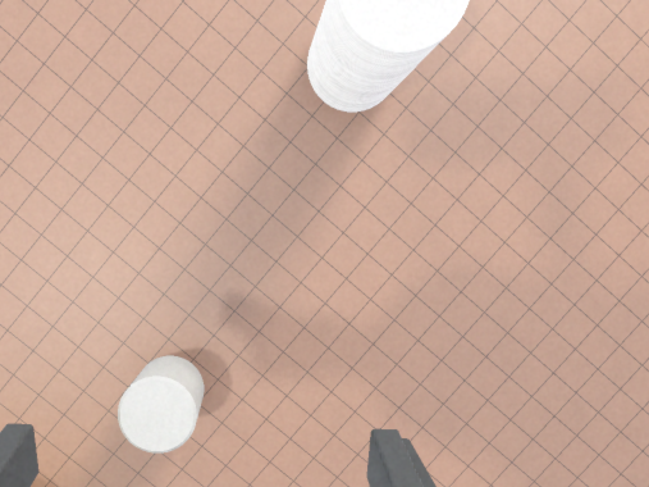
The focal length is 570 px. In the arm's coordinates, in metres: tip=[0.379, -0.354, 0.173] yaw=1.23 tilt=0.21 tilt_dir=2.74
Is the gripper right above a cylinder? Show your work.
Cylinder: at (161, 405)
Spot straight below the gripper: (224, 340)
Error right in the image ~ -0.023 m
Error up in the image ~ -0.019 m
Image right, in the arm's axes = (cos(yaw), sin(yaw)) = (cos(1.23), sin(1.23)) = (0.334, 0.942)
Image up, in the arm's axes = (-sin(yaw), cos(yaw)) = (-0.942, 0.334)
Move = error right * image right + error up * image up = -0.023 * (0.334, 0.942) + (-0.019) * (-0.942, 0.334) = (0.010, -0.028) m
Target = tip + move = (0.379, -0.354) + (0.010, -0.028) = (0.389, -0.382) m
Distance to move = sqrt(0.010**2 + (-0.028)**2) = 0.030 m
Lined up (within 0.02 m)? 0.030 >= 0.02, so no
